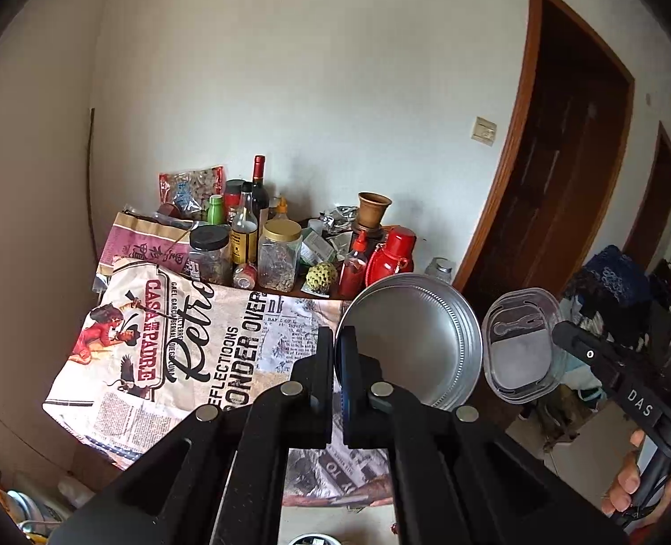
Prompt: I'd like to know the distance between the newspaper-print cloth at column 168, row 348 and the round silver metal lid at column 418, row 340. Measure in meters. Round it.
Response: 0.49 meters.

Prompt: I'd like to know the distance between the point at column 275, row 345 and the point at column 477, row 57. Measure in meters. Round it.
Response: 1.02 meters.

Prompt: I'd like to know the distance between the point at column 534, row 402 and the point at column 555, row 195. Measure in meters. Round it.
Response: 1.21 meters.

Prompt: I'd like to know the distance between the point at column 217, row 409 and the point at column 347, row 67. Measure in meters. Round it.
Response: 0.84 meters.

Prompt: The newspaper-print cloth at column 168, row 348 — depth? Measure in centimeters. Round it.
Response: 44 centimeters.

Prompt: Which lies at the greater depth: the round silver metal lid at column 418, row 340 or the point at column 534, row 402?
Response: The point at column 534, row 402.

